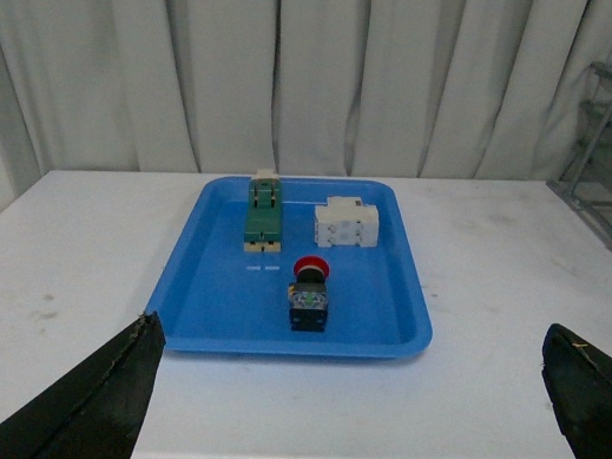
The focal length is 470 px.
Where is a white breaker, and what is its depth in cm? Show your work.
Position in the image: (346, 222)
Endpoints: (315, 221), (377, 221)
Size in the image = 377 − 315 = 62 px
Actual size ≈ 7.8 cm
Distance = focal length × actual size / size in the image = 470 × 7.8 / 62 = 59.1 cm
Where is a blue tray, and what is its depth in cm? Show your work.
Position in the image: (221, 295)
Endpoints: (168, 262), (416, 271)
Size in the image = √((416 − 168)² + (271 − 262)²) = 248 px
Actual size ≈ 26.5 cm
Distance = focal length × actual size / size in the image = 470 × 26.5 / 248 = 50.2 cm
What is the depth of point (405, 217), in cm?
66.0
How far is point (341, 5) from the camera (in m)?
0.59
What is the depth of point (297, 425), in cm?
37.4
